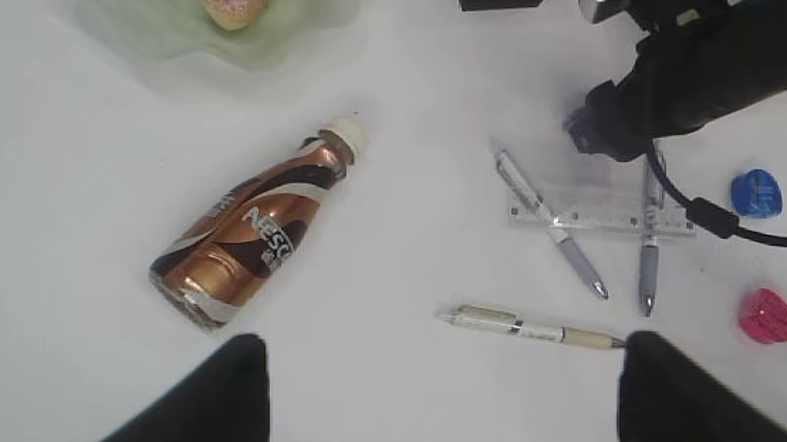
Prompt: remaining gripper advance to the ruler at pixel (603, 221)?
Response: 40.5 cm

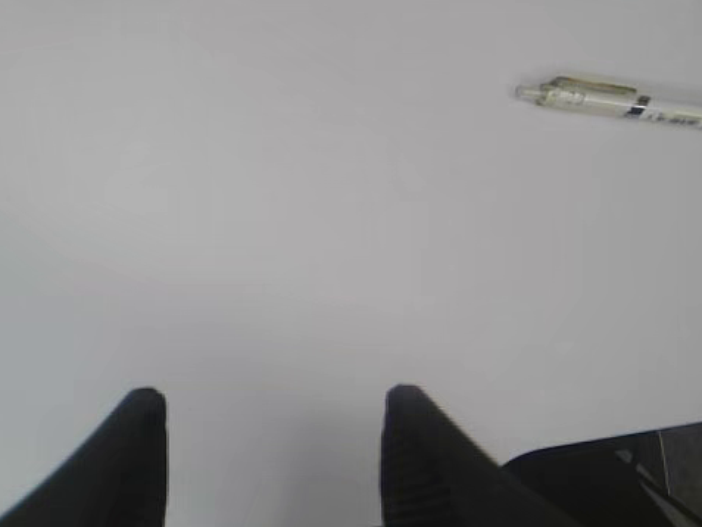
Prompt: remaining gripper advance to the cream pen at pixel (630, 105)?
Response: 25.5 cm

